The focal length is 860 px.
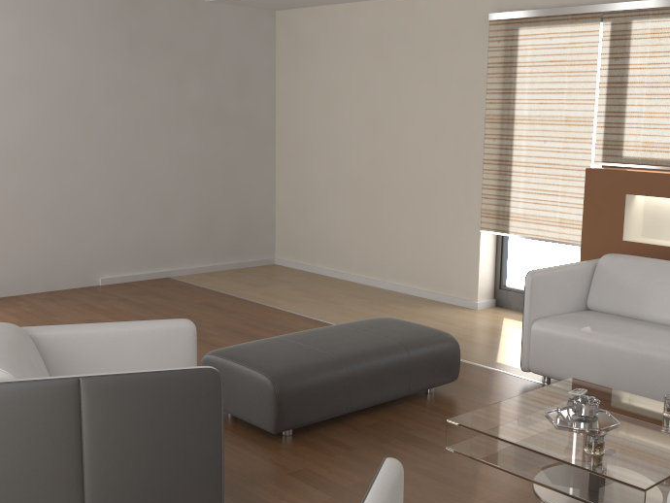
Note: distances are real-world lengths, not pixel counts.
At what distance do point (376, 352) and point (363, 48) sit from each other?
400cm

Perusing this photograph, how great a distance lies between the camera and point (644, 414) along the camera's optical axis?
356cm

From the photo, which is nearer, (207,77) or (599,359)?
(599,359)

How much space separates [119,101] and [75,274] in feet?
5.03

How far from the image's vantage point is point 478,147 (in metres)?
6.75

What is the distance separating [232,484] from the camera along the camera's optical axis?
11.8 ft

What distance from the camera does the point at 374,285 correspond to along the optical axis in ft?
25.5

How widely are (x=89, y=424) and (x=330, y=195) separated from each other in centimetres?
545

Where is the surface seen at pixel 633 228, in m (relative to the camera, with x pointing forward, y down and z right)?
(5.81, -0.16, 2.05)

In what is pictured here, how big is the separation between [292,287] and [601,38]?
3341 mm

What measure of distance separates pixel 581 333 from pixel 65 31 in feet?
16.1

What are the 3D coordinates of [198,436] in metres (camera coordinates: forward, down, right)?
(2.98, 0.63, -0.47)

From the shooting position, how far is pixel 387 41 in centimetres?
740

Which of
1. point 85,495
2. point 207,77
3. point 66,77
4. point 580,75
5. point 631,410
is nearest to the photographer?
point 85,495

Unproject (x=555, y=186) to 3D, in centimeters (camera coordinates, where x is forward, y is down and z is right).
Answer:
(620, -47, 161)

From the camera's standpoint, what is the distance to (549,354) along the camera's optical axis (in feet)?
15.8

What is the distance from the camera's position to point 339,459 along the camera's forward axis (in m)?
3.84

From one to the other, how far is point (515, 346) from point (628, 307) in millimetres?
968

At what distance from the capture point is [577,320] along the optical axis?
4896 mm

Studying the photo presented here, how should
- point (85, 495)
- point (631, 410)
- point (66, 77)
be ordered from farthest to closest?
1. point (66, 77)
2. point (631, 410)
3. point (85, 495)

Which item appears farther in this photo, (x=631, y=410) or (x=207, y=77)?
(x=207, y=77)

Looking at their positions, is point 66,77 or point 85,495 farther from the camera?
point 66,77

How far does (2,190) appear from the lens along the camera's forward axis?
7053 mm
